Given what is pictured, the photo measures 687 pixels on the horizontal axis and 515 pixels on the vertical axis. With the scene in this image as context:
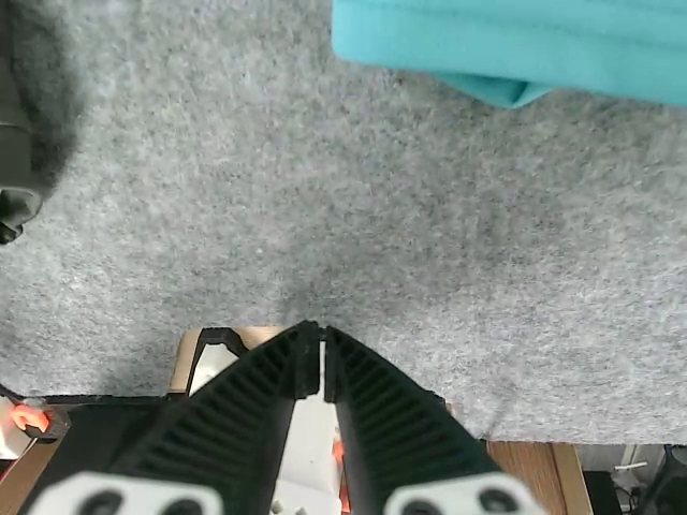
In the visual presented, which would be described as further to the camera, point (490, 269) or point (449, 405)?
point (449, 405)

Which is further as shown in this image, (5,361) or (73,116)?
(5,361)

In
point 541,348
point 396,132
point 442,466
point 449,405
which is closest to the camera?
point 442,466

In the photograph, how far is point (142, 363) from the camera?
25.3 centimetres

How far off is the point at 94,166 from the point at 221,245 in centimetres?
5.3

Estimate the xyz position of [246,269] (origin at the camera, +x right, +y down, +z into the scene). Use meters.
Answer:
(-0.045, 0.005, 0.203)

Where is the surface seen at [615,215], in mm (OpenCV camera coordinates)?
(91, -15, 169)

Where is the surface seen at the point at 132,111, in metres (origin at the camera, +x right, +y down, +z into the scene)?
(-0.075, -0.050, 0.164)

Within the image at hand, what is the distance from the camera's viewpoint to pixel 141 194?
0.185m

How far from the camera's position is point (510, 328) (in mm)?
208

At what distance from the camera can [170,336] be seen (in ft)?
0.775

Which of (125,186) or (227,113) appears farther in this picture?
(125,186)

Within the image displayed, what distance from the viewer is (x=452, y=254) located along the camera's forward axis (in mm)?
187

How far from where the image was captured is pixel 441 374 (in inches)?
9.15

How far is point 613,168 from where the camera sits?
0.158m

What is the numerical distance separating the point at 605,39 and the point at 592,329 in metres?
0.138

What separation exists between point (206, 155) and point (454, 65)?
0.334ft

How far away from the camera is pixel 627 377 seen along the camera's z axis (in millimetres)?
220

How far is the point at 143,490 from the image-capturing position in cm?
7.1

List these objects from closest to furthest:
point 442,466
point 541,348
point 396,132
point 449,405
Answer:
1. point 442,466
2. point 396,132
3. point 541,348
4. point 449,405

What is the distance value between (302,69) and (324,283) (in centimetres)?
8.8

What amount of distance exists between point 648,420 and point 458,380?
96 mm

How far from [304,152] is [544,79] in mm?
85
